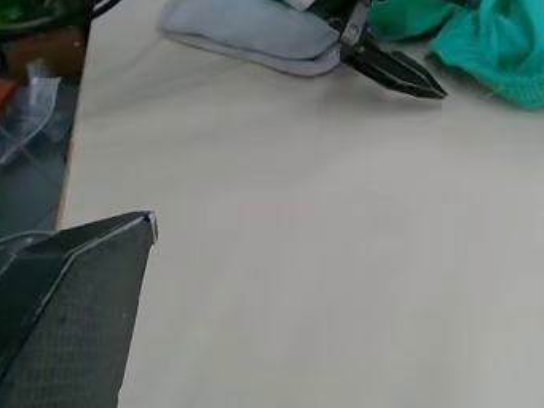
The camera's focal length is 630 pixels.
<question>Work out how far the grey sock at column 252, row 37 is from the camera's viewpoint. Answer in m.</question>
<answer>0.447</answer>
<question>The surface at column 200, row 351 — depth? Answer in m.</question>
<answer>0.248</answer>
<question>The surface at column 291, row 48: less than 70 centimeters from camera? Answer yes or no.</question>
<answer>yes</answer>
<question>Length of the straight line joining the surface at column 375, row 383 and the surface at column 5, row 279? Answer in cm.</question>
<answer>17.4</answer>
